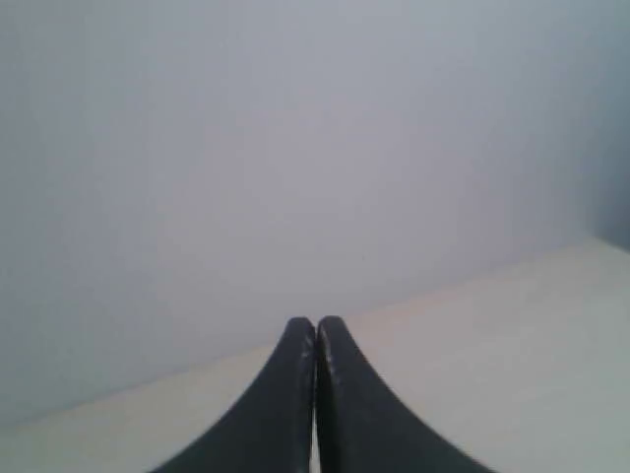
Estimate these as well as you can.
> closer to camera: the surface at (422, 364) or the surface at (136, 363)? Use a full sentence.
Of the surface at (422, 364) and the surface at (136, 363), the lower depth value goes to the surface at (422, 364).
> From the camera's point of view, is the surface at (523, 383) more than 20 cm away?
yes
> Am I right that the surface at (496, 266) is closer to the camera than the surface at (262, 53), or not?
no
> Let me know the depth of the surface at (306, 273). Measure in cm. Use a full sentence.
Seen from the camera, the surface at (306, 273) lies at a depth of 67.0 cm.
